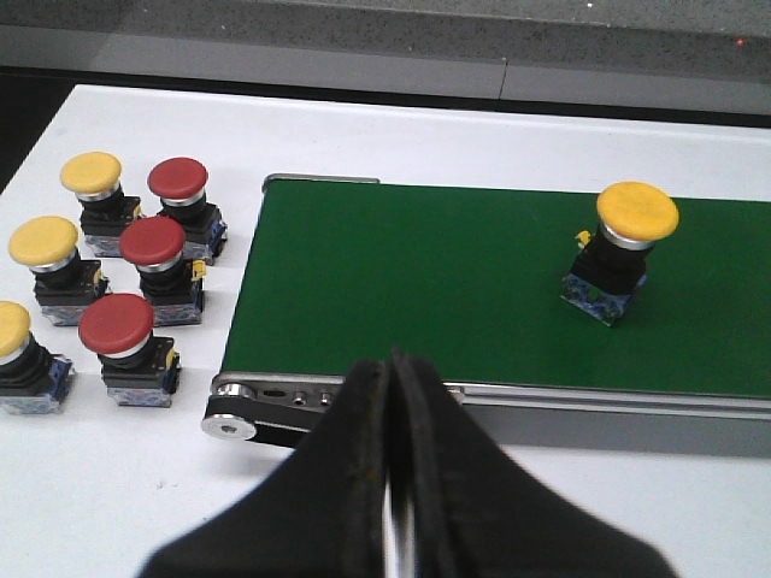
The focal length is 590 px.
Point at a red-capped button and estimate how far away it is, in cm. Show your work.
Pixel: (116, 324)
Edge pixels: (80, 324), (152, 324)
Size in pixels = 152 - 80 = 72 px
Physical size: about 3.7 cm
Depth = focal length * physical size / size in pixels = 590 * 3.7 / 72 = 30.3 cm
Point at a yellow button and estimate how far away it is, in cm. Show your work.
Pixel: (635, 210)
Edge pixels: (598, 211), (677, 211)
Size in pixels = 677 - 598 = 79 px
Physical size: about 3.7 cm
Depth = focal length * physical size / size in pixels = 590 * 3.7 / 79 = 27.6 cm
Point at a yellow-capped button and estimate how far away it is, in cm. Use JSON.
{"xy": [92, 174], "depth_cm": 39.1}
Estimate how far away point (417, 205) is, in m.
0.392
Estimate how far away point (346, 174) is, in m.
0.510
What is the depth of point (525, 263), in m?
0.363
